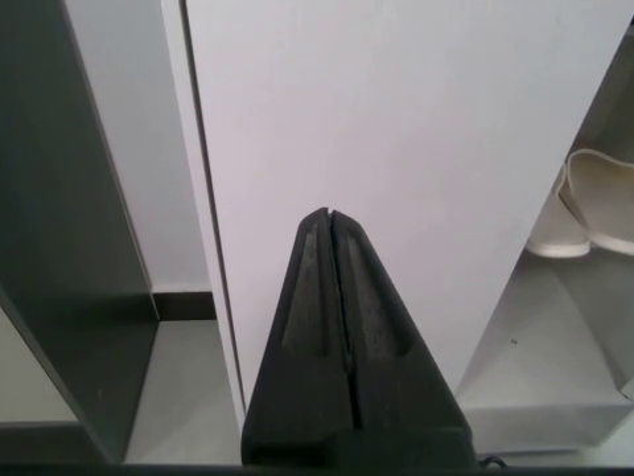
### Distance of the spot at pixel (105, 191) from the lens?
0.545 meters

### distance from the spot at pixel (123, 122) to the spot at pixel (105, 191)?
0.089 meters

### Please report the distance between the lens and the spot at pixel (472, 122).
0.277 meters

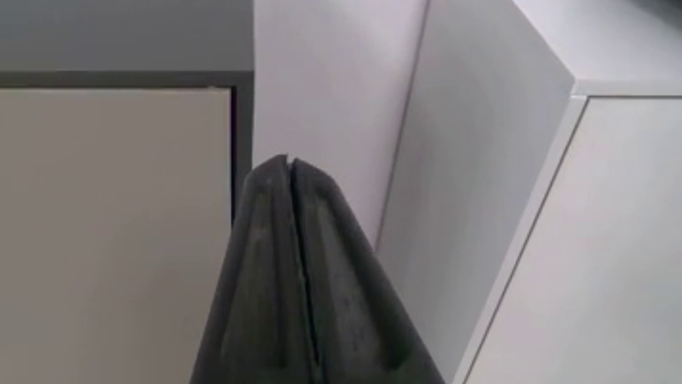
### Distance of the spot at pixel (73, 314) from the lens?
0.440 meters

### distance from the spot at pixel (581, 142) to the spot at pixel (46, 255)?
0.334 meters

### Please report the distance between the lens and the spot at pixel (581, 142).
0.382 meters

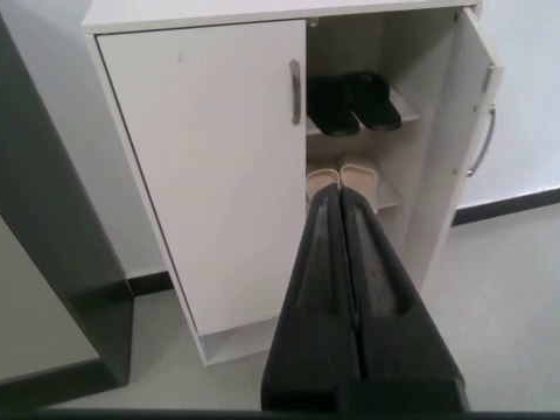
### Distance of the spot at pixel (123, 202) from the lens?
0.901 meters

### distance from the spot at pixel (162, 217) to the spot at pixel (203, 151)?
0.132 meters

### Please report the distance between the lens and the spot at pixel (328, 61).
0.790 meters

